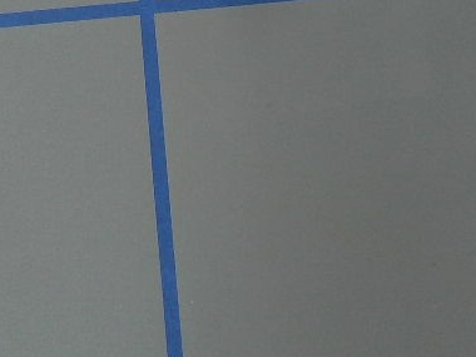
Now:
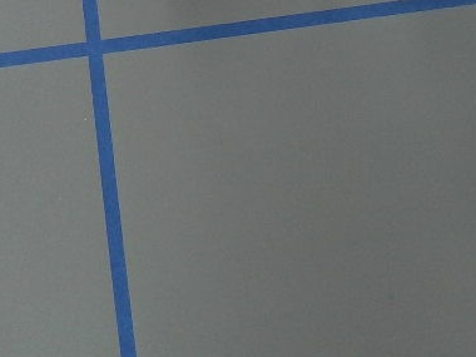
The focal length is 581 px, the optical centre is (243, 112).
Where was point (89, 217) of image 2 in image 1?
[136, 173]
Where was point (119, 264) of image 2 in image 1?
[164, 221]
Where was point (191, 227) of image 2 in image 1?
[235, 187]
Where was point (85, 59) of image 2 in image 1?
[137, 18]
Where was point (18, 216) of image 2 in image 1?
[66, 169]
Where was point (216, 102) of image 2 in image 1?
[264, 65]
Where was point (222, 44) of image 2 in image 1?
[272, 8]
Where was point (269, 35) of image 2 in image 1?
[320, 2]
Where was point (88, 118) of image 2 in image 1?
[137, 76]
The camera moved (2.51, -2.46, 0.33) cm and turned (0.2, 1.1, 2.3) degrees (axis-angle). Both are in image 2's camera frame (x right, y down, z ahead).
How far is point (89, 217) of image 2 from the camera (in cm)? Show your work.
Match in image 1: (136, 173)
Lens distortion: small
With the camera's turn undone = (136, 173) rotated by (-0.2, -1.1, -2.3) degrees = (127, 180)
Parallax in x = 127 − 89 = 38 px
Pixels from centre = 127 − 243 = -116 px
Depth = (focal length × move right − pixels from centre × move ahead) ÷ parallax = (581 × 2.51 − (-116) × 0.33) ÷ 38 = (1458.31 − (-38.28)) ÷ 38 = 1496.59 ÷ 38 = 39.4 cm
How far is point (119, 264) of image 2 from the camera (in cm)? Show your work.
Match in image 1: (164, 221)
Lens distortion: small
With the camera's turn undone = (164, 221) rotated by (-0.2, -1.1, -2.3) degrees = (157, 227)
Parallax in x = 157 − 119 = 38 px
Pixels from centre = 157 − 243 = -86 px
Depth = (focal length × move right − pixels from centre × move ahead) ÷ parallax = (581 × 2.51 − (-86) × 0.33) ÷ 38 = (1458.31 − (-28.38)) ÷ 38 = 1486.69 ÷ 38 = 39.1 cm
